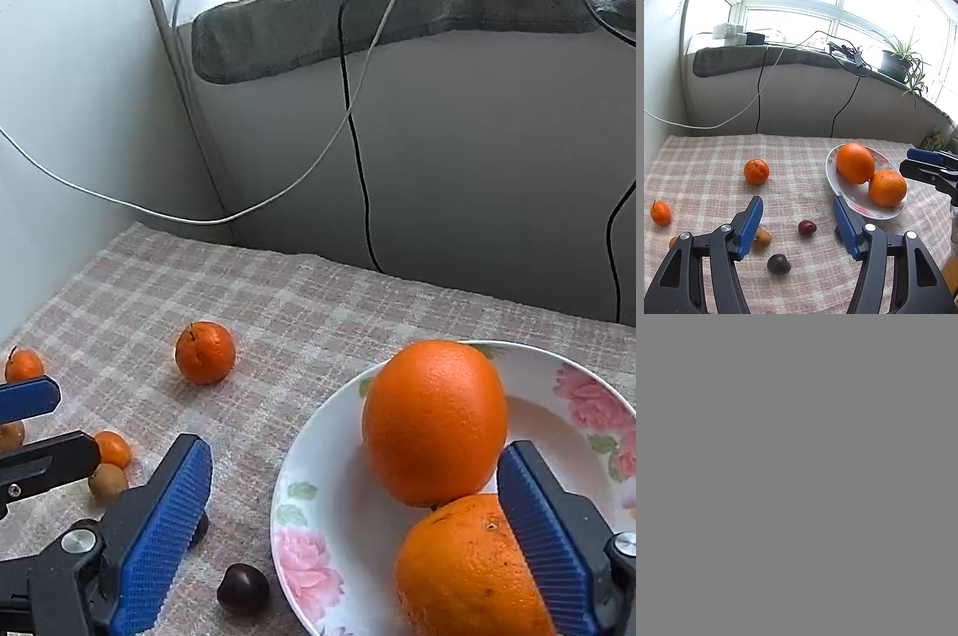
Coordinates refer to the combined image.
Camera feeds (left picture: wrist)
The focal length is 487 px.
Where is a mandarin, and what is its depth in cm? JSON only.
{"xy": [205, 352], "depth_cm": 30.0}
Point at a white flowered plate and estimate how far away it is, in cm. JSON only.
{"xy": [316, 532], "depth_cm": 20.5}
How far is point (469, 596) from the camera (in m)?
0.133
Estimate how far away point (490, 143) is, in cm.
37.0
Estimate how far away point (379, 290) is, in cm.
35.4
